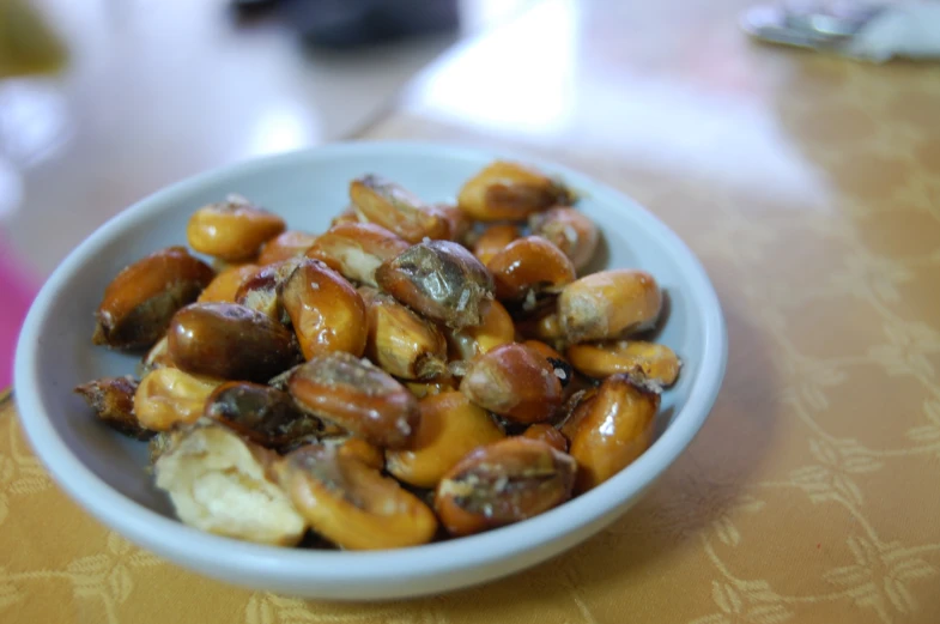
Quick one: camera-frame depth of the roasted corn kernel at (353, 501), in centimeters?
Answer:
Approximately 13.3 centimeters
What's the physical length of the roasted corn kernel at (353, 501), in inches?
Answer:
Approximately 0.8 inches
